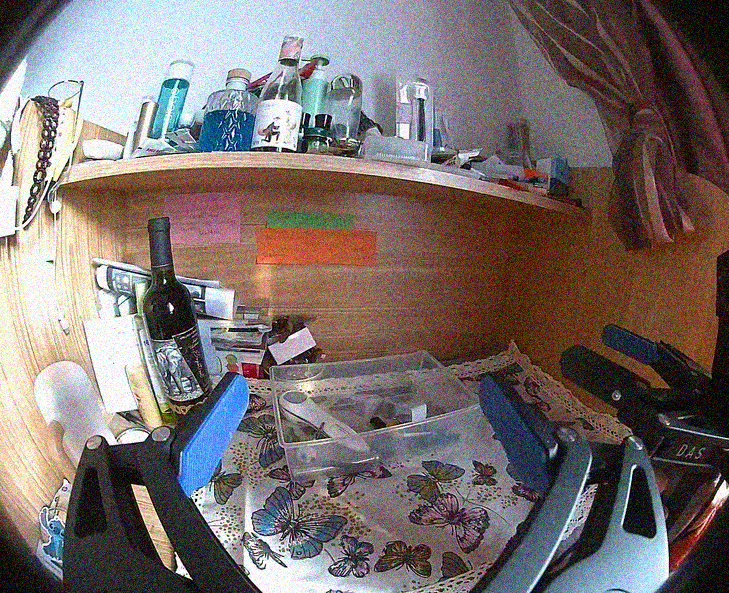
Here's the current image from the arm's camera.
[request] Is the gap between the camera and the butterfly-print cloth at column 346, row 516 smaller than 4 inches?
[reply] No
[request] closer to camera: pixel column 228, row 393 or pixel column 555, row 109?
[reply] Pixel column 228, row 393
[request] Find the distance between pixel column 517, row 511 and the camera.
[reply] Approx. 8.4 inches
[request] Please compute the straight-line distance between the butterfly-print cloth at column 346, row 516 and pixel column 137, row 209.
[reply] Approx. 21.3 inches
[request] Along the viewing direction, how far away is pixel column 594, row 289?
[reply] Approx. 13.6 inches
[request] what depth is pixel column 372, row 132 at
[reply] Approx. 13.5 inches
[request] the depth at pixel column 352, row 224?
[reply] Approx. 18.3 inches
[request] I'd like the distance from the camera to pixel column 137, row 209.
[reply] Approx. 13.7 inches
